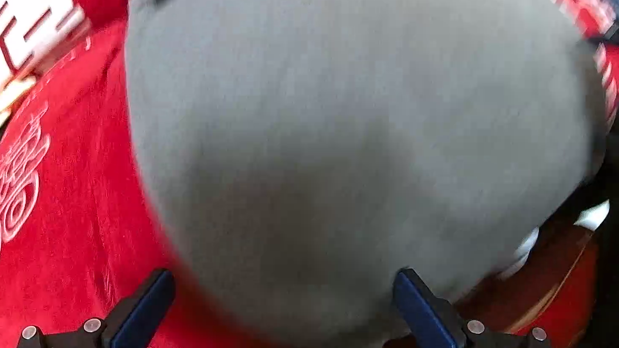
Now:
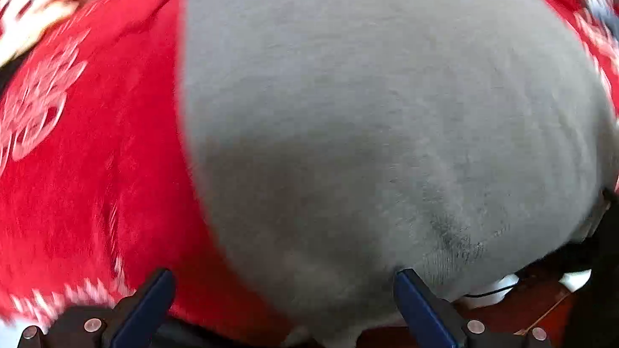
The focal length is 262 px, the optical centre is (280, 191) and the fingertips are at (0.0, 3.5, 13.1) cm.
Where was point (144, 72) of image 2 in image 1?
[106, 131]
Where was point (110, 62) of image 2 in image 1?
[73, 129]
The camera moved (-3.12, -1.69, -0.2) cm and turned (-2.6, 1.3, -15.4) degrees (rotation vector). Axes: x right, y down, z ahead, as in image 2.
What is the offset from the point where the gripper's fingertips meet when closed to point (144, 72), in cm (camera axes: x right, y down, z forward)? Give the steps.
Match in image 1: (106, 131)
Lens distortion: too large to triangulate
Depth: about 16.2 cm
Right of the camera: about -10.2 cm
Down from the camera: about -8.9 cm
From the fingertips = (right, down, depth) - fingertips = (-10.2, -8.9, 16.2) - (0.0, 3.5, 13.1) = (-10.2, -12.4, 3.1) cm
Between the fingers? no
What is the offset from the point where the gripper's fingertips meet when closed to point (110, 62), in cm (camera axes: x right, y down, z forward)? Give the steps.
Match in image 1: (73, 129)
Lens distortion: too large to triangulate
Depth: about 17.4 cm
Right of the camera: about -15.0 cm
Down from the camera: about -11.4 cm
From the fingertips = (right, down, depth) - fingertips = (-15.0, -11.4, 17.4) - (0.0, 3.5, 13.1) = (-15.0, -14.9, 4.3) cm
Between the fingers? no
